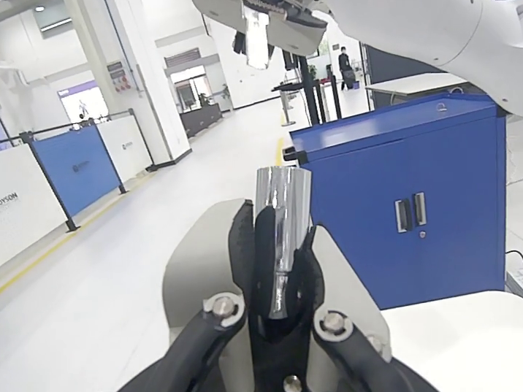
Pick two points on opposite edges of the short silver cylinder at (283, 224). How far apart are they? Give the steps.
True span ≈ 5.0 cm
Edges: (283, 167), (283, 317)
Span in pixels = 317 − 167 = 150 px
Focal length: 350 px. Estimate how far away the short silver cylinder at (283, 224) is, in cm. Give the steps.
Distance = focal length × true span ÷ span in pixels = 350 × 5.0 ÷ 150 = 11.7 cm
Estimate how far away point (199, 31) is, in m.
6.61
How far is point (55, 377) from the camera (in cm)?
164.3
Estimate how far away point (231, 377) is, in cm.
8.7
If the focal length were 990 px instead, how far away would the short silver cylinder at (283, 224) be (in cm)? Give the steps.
Distance = focal length × true span ÷ span in pixels = 990 × 5.0 ÷ 150 = 33.0 cm
